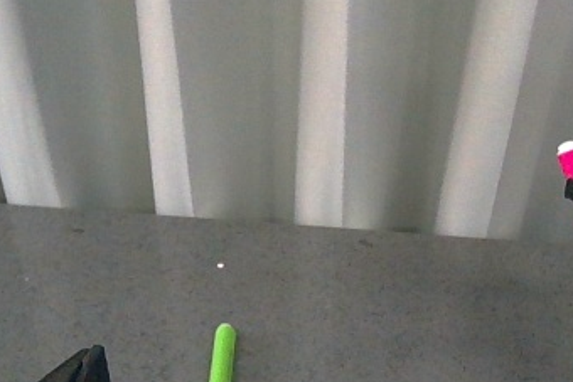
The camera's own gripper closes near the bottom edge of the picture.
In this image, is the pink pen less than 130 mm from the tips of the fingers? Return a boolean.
False
